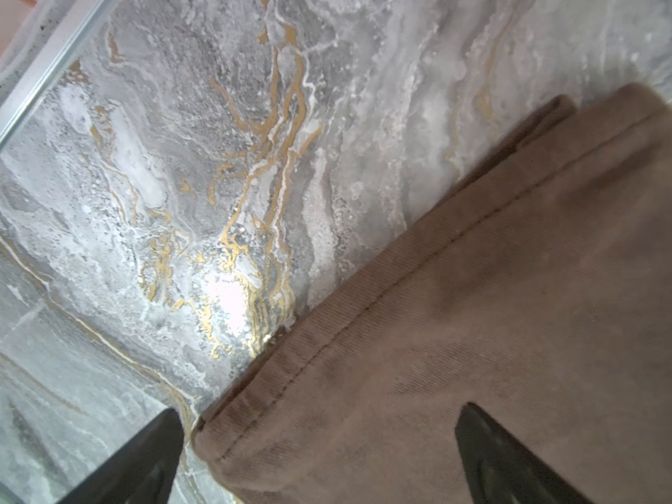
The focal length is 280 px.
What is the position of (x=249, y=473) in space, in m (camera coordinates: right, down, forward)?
(-0.041, 0.098, 0.129)

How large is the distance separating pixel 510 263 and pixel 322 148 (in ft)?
0.28

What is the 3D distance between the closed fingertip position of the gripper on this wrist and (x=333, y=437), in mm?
56

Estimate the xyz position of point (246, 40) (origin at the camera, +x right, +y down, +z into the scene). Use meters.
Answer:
(-0.034, -0.075, 0.108)

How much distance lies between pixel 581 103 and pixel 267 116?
12.1 centimetres

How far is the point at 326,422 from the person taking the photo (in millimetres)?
131

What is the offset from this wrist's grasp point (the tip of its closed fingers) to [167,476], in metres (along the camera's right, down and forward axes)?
(-0.044, 0.009, -0.013)

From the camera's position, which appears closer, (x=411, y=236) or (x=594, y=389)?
(x=411, y=236)

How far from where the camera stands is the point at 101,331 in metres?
0.13

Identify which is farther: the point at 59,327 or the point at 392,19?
the point at 59,327

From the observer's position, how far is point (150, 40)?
0.350 ft

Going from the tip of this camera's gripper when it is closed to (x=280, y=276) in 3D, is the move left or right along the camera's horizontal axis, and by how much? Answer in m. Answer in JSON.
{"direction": "left", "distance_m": 0.019}

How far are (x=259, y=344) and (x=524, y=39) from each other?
6.20 inches

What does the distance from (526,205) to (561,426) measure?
11.0 centimetres

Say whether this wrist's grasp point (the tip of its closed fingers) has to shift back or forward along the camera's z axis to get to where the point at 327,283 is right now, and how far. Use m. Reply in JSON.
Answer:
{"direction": "forward", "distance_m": 0.035}

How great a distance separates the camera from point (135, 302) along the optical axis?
0.13 meters

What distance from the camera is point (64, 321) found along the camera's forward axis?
0.419 ft

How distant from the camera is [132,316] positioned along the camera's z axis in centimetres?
12.8

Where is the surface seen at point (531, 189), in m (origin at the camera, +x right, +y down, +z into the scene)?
(0.071, -0.021, 0.109)

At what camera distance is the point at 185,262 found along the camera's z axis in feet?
0.41

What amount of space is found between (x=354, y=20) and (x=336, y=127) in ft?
0.12

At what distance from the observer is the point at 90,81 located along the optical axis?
0.11 m

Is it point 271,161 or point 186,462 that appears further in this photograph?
point 186,462

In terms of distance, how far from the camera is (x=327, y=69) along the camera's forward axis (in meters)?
0.11

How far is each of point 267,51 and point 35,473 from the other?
0.24m
